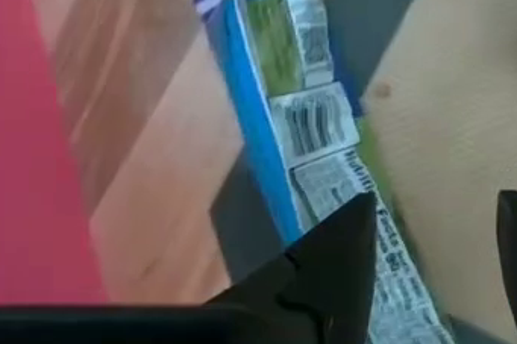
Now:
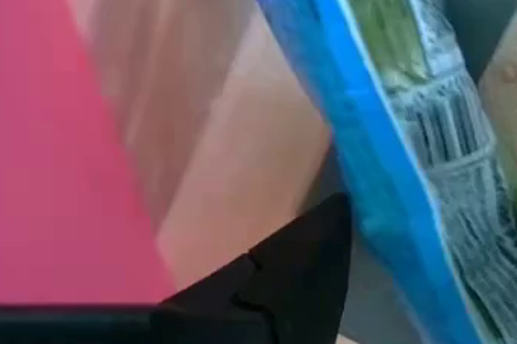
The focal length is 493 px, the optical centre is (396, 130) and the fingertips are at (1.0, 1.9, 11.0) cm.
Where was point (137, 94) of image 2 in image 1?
[87, 98]
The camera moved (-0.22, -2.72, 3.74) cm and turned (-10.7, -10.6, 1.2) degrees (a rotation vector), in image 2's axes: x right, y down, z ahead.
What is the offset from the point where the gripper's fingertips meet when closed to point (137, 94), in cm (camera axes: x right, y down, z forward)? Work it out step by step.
Match in image 1: (87, 98)
Lens distortion: small
Without the rotation = (87, 98) rotated by (10.7, 10.6, -1.2) degrees = (194, 16)
Shift in y = 16 - 94 = -78 px
Pixels from centre = 16 - 130 = -114 px
Depth = (focal length * move down - pixels from centre * move ahead) / shift = (493 * (-2.72) - (-114) * 3.74) / (-78) = (-1340.96 - (-426.36)) / (-78) = -914.6 / (-78) = 11.7 cm
Right of the camera = (x - centre x) * depth / focal length = (137 - 396) * 11.7 / 493 = -6.1 cm
Down from the camera = (y - centre y) * depth / focal length = (94 - 130) * 11.7 / 493 = -0.9 cm
From the fingertips = (right, down, depth) - fingertips = (-6.1, -0.9, 11.7) - (1.0, 1.9, 11.0) = (-7.1, -2.8, 0.7) cm
Between the fingers? no
